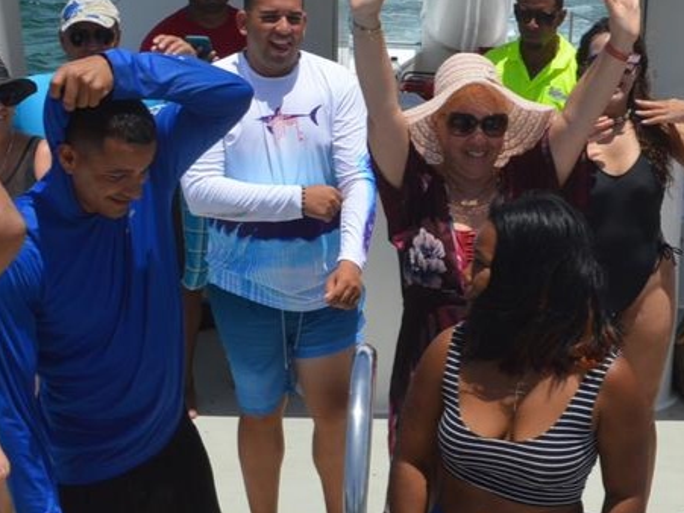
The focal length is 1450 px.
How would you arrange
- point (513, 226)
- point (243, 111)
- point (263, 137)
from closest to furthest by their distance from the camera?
point (513, 226) → point (243, 111) → point (263, 137)

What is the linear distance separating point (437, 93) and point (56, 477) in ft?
4.19

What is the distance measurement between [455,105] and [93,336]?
1.07 meters

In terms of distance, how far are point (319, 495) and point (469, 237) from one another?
55.8 inches

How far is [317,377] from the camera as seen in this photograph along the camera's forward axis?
12.8ft

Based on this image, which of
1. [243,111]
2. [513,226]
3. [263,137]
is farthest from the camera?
[263,137]

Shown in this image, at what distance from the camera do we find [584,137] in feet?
11.4

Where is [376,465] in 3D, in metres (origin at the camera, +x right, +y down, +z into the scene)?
(0.11, 0.67, 4.70)

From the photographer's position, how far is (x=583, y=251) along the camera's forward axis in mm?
2453

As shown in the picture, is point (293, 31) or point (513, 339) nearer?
point (513, 339)

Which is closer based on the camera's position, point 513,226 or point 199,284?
point 513,226

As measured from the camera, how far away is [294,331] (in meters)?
3.88

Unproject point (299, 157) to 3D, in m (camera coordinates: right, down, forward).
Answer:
(-0.11, -0.26, 3.79)

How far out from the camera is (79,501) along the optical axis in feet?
9.48

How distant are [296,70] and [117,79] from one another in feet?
3.89

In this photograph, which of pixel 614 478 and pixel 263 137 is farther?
pixel 263 137

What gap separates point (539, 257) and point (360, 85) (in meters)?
1.36

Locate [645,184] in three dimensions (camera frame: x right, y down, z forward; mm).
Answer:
(777, -184, 3669)

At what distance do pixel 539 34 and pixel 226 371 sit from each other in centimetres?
185

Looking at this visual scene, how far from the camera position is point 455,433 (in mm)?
2546

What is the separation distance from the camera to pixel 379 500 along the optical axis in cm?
446

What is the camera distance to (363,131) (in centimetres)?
387

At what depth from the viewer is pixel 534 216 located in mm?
2445
